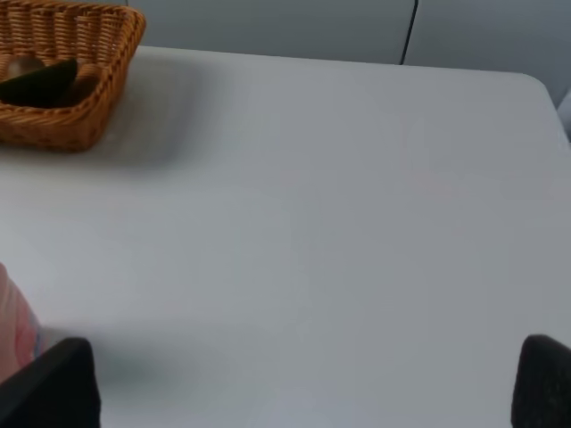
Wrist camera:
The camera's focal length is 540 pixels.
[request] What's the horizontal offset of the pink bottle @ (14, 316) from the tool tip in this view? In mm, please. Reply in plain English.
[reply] Looks like 174 millimetres to the left.
